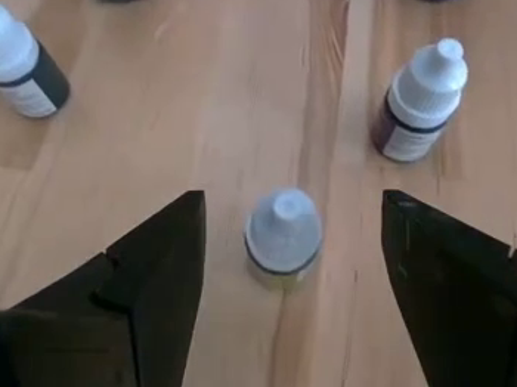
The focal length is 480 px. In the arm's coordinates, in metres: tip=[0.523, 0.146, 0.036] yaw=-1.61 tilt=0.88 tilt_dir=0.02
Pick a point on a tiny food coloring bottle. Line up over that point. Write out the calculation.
Tiny food coloring bottle: at (282, 240)
Going straight down, the gripper lands at: (299, 208)
Gap right in the picture ≈ -0.004 m
Gap up in the picture ≈ -0.009 m
Picture right, in the arm's axes = (cos(yaw), sin(yaw)) = (cos(-1.61), sin(-1.61)) = (-0.039, -0.999)
Picture up, in the arm's axes = (-sin(yaw), cos(yaw)) = (0.999, -0.039)
Move = gap right × picture right + gap up × picture up = -0.004 × (-0.039, -0.999) + (-0.009) × (0.999, -0.039) = (-0.009, 0.004) m
New position = tip + move = (0.523, 0.146) + (-0.009, 0.004) = (0.514, 0.150) m
Length of the move = √((-0.009)² + 0.004²) = 0.010 m
Lined up already (within 0.02 m)? 0.010 < 0.02, so yes
